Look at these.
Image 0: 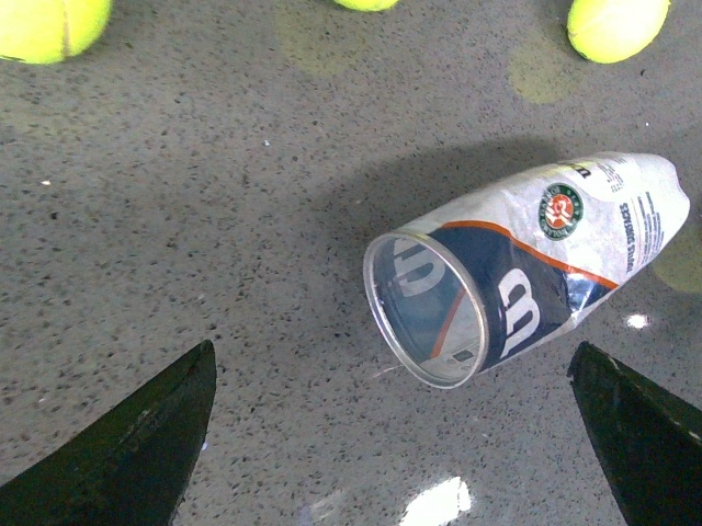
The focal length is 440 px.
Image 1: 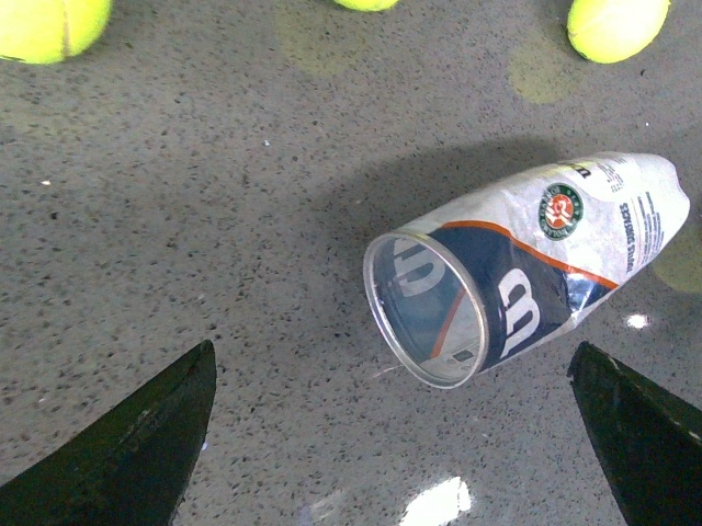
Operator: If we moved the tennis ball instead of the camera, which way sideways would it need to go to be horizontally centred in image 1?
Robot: Left.
